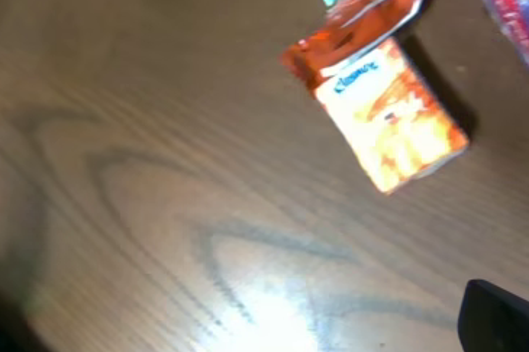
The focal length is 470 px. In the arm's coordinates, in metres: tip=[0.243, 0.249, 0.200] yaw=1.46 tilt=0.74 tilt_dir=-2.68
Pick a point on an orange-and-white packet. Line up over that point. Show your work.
Orange-and-white packet: pixel (405, 135)
Where the gripper would land: (366, 276)
Error right in the image ≈ 0.029 m
Error up in the image ≈ 0.077 m
Image right, in the arm's axes = (cos(yaw), sin(yaw)) = (cos(1.46), sin(1.46)) = (0.111, 0.994)
Image up, in the arm's axes = (-sin(yaw), cos(yaw)) = (-0.994, 0.111)
Move = error right × image right + error up × image up = 0.029 × (0.111, 0.994) + 0.077 × (-0.994, 0.111) = (-0.073, 0.037) m
Goal = tip + move = (0.243, 0.249) + (-0.073, 0.037) = (0.170, 0.286) m
Length of the move = √((-0.073)² + 0.037²) = 0.082 m
Already lined up (within 0.02 m)? 0.082 ≥ 0.02, so no
